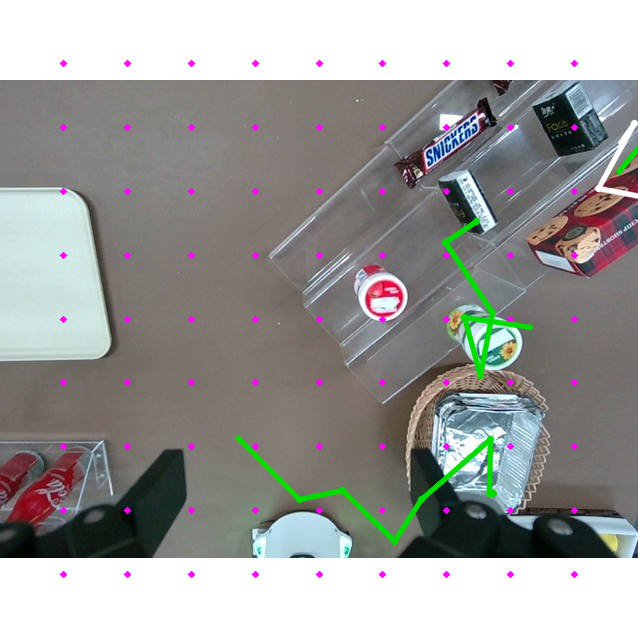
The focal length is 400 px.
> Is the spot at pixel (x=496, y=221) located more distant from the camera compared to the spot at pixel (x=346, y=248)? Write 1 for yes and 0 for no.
0
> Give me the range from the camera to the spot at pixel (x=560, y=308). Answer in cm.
62.2
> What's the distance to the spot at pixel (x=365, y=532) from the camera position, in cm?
74.1
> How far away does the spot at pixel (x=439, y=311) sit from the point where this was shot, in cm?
54.8
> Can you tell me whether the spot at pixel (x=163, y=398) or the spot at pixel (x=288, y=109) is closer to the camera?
spot at pixel (x=288, y=109)
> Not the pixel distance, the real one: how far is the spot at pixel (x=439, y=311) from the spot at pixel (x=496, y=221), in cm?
13.6
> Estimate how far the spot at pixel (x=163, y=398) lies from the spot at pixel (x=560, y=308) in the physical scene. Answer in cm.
64.8
